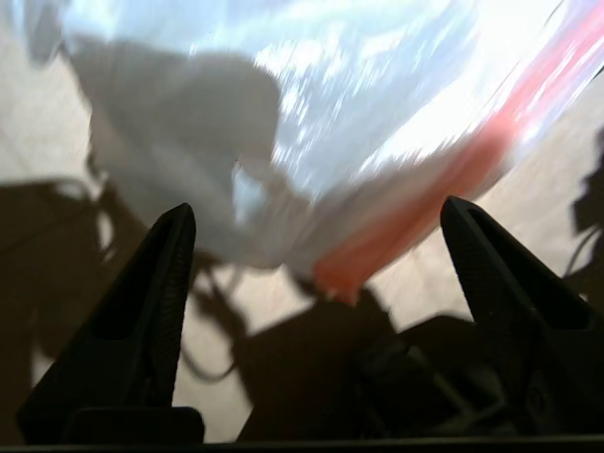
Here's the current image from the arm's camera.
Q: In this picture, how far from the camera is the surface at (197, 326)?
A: 0.433 m.
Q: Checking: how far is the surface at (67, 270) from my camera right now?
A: 0.381 m.
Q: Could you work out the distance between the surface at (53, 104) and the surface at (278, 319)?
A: 0.304 m.
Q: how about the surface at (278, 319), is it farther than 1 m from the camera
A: Nope.
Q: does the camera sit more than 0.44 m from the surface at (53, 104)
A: Nope.
